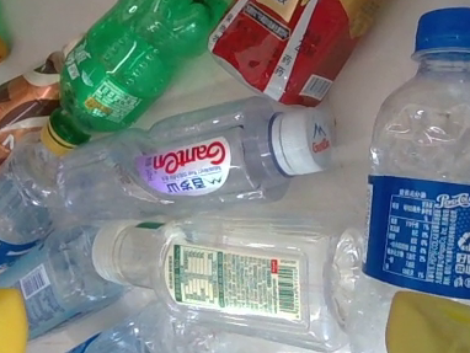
**Question:** To bring the white label at (240, 278) into the middle of the view after focusing on the blue-capped bottle at (443, 203), should I tell the operator to pan right or left?
**Answer:** Left.

**Question:** In the camera image, which one lacks the other on its left side: the blue-capped bottle at (443, 203) or the white label at (240, 278)?
**Answer:** The white label.

